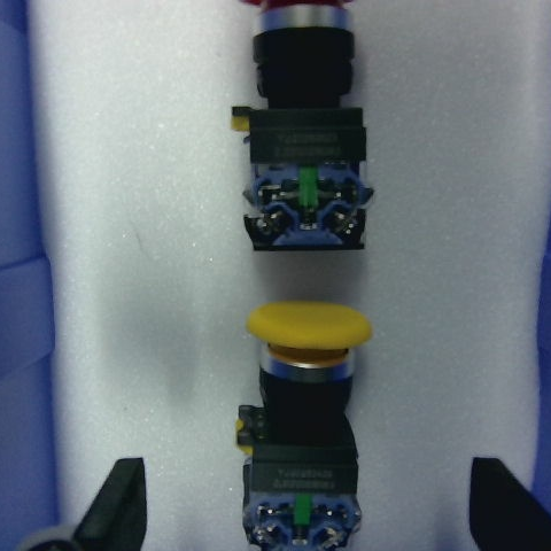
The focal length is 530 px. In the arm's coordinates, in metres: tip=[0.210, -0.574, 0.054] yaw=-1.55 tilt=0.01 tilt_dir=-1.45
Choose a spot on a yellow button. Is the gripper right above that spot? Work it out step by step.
Yellow button: pixel (293, 324)
Going straight down, the gripper lands at: (312, 468)
Gap right in the image: about -0.004 m
Gap up in the image: about 0.043 m
Image right, in the arm's axes = (cos(yaw), sin(yaw)) = (cos(-1.55), sin(-1.55)) = (0.021, -1.000)
Image up, in the arm's axes = (-sin(yaw), cos(yaw)) = (1.000, 0.021)
Move = gap right * image right + gap up * image up = -0.004 * (0.021, -1.000) + 0.043 * (1.000, 0.021) = (0.043, 0.005) m
Target = tip + move = (0.210, -0.574) + (0.043, 0.005) = (0.253, -0.569) m
Distance to move = sqrt(0.043^2 + 0.005^2) = 0.043 m
Lined up (within 0.02 m)? 0.043 >= 0.02, so no
